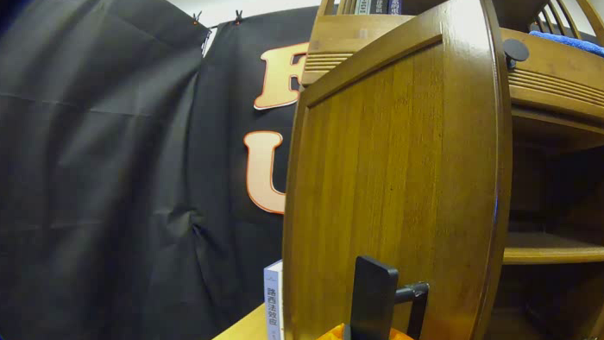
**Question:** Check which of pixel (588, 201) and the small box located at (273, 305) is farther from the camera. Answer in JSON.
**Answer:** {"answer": "small box located at (273, 305)"}

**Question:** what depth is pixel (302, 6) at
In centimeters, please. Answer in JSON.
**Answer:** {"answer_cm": 108.9}

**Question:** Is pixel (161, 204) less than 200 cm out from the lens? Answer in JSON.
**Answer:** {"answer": true}

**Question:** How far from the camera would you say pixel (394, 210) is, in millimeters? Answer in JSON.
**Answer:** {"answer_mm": 177}

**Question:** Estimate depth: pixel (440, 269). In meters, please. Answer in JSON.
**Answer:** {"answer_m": 0.126}

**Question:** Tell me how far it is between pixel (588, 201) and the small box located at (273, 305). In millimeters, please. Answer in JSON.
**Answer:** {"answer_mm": 751}

